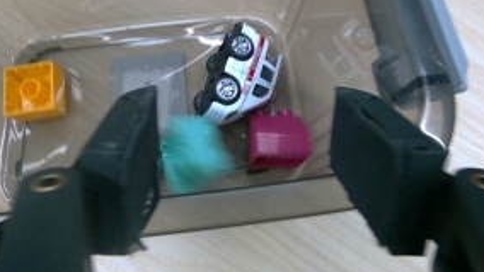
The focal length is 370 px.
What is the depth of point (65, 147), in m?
0.242
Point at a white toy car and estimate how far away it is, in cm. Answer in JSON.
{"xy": [241, 72], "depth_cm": 21.2}
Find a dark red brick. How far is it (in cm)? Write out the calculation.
Location: (276, 138)
Edge pixels: (248, 140), (309, 137)
Size in the image = sqrt((309 - 248)^2 + (140 - 137)^2) = 61 px
Actual size ≈ 3.4 cm
Depth = focal length * actual size / size in the image = 370 * 3.4 / 61 = 20.6 cm
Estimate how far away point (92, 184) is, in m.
0.072
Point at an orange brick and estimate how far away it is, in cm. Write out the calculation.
Location: (34, 90)
Edge pixels: (34, 63), (34, 119)
Size in the image = 119 - 63 = 56 px
Actual size ≈ 3.6 cm
Depth = focal length * actual size / size in the image = 370 * 3.6 / 56 = 23.8 cm
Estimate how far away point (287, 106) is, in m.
0.241
